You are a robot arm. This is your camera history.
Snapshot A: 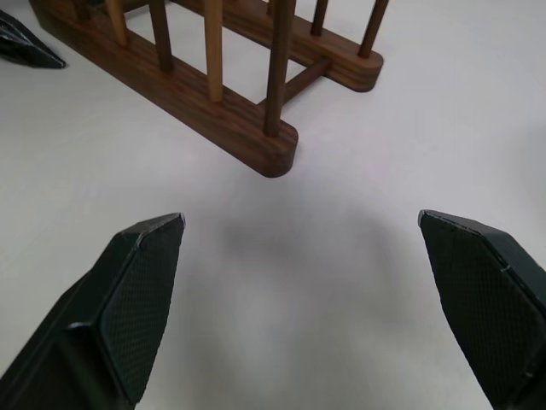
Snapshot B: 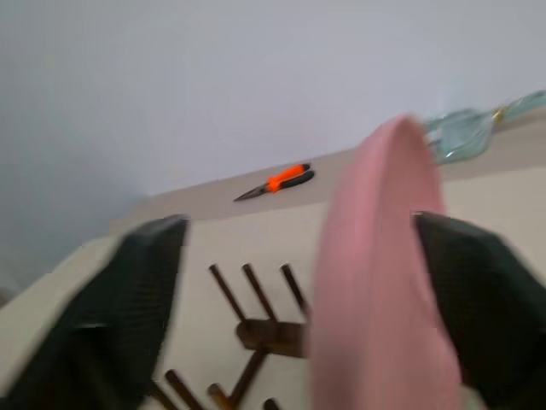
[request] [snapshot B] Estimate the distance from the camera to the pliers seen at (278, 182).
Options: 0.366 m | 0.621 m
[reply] 0.621 m
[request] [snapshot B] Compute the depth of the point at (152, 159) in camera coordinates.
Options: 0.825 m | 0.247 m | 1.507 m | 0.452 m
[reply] 0.825 m
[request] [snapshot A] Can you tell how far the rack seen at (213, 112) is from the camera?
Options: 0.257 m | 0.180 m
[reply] 0.180 m
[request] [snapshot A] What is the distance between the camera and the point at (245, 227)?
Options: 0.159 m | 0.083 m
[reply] 0.159 m
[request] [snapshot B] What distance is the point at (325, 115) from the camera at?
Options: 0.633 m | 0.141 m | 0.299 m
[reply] 0.633 m
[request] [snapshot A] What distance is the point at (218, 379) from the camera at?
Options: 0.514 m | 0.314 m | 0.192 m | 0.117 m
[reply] 0.117 m
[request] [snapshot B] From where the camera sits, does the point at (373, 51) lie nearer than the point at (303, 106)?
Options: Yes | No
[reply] Yes
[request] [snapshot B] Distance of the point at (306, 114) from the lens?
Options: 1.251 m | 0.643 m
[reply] 0.643 m
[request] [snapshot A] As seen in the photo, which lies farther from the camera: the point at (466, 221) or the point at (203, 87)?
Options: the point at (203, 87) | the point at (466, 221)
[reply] the point at (203, 87)
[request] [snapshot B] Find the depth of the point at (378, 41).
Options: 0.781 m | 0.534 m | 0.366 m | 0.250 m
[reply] 0.534 m
